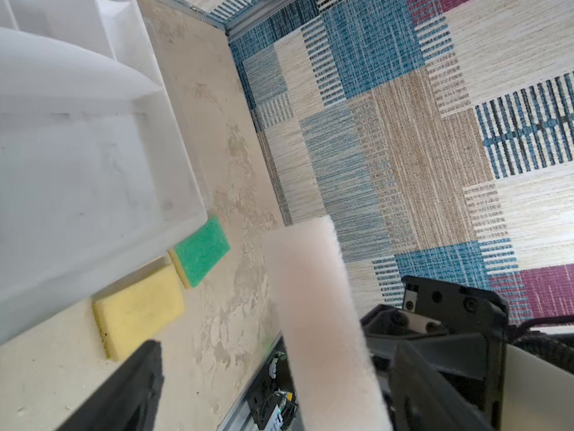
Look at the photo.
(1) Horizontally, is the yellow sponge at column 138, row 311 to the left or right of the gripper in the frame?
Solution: Left.
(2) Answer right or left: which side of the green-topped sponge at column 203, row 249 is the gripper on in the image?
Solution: Right.
